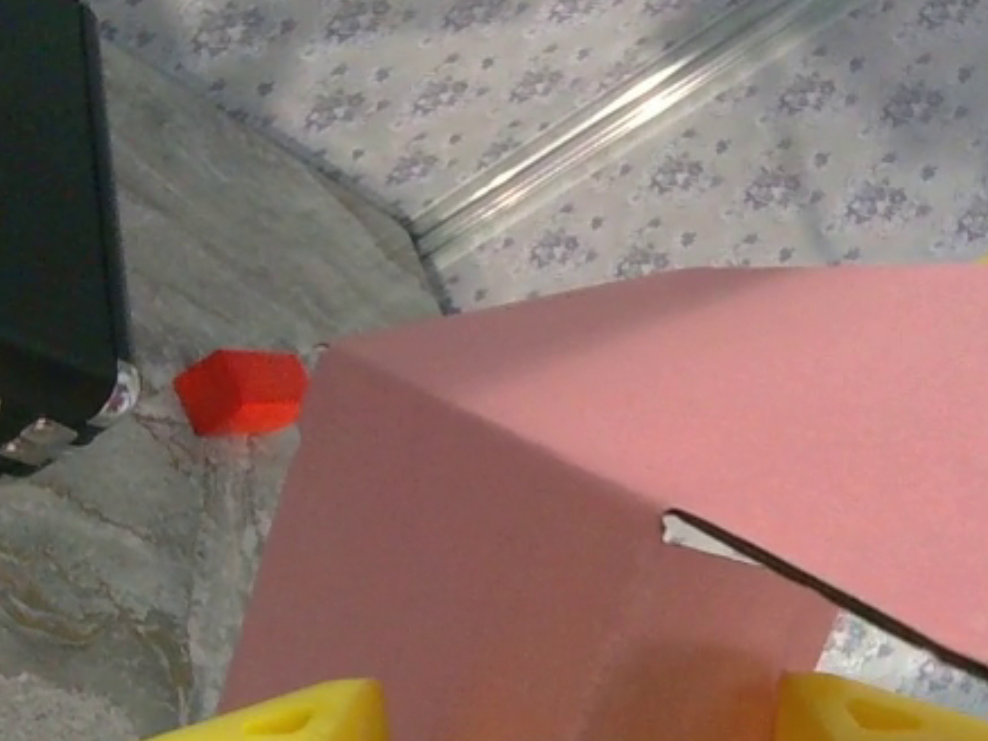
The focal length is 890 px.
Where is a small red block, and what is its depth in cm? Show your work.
Pixel: (243, 391)
Endpoints: (241, 351), (241, 432)
Size in the image = 432 - 351 = 81 px
Actual size: about 3.7 cm
Depth = focal length * actual size / size in the image = 890 * 3.7 / 81 = 40.7 cm
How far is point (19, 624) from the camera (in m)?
0.270
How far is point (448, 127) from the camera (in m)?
0.748
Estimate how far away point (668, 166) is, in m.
0.799
